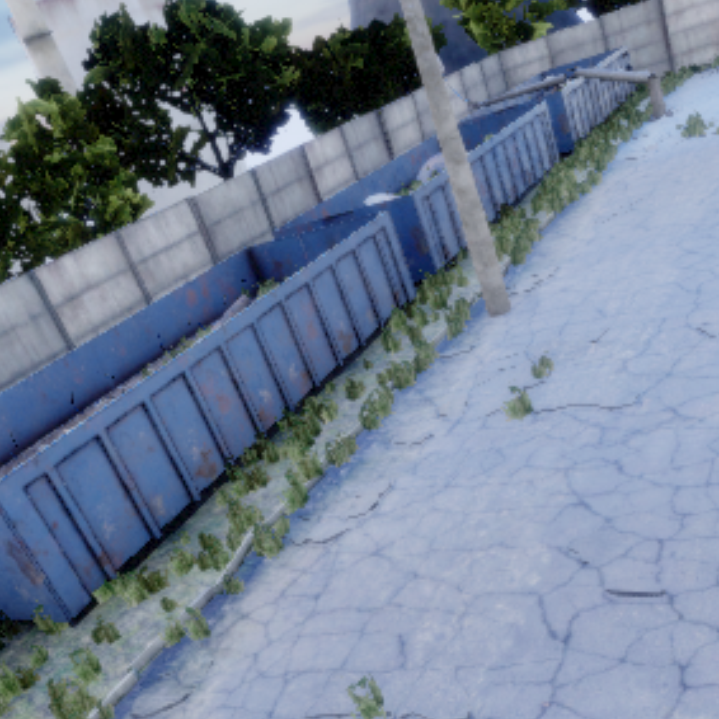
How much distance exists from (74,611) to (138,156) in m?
22.4

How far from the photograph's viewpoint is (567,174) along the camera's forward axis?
88.7 feet

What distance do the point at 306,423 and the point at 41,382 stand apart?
216 inches

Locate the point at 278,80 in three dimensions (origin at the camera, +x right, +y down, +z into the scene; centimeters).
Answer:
(-292, -1022, 3225)

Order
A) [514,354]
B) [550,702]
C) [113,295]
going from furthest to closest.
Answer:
[113,295]
[514,354]
[550,702]

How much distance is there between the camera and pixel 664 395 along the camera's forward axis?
1126 cm

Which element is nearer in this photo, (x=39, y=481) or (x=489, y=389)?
(x=39, y=481)

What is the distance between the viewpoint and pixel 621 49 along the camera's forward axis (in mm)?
38778

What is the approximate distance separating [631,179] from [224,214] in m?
12.1

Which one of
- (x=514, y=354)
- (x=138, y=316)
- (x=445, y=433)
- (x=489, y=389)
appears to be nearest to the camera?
(x=445, y=433)

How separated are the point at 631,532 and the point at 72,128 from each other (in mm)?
23713

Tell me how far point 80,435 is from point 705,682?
8.57m

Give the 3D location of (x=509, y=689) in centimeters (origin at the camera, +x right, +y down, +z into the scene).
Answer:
(138, 303, 705)

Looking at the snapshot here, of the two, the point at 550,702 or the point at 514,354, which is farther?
the point at 514,354

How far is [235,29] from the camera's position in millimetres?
29847

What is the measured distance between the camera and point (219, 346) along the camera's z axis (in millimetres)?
14013

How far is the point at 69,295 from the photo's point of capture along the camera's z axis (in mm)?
20283

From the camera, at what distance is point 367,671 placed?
7.98m

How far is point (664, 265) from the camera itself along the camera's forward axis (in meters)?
16.3

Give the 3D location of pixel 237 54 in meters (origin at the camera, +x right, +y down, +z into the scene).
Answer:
(-4.05, -10.20, 29.66)

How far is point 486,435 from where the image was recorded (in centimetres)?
1205

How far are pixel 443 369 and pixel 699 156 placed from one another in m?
13.6

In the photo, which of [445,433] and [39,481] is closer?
[39,481]
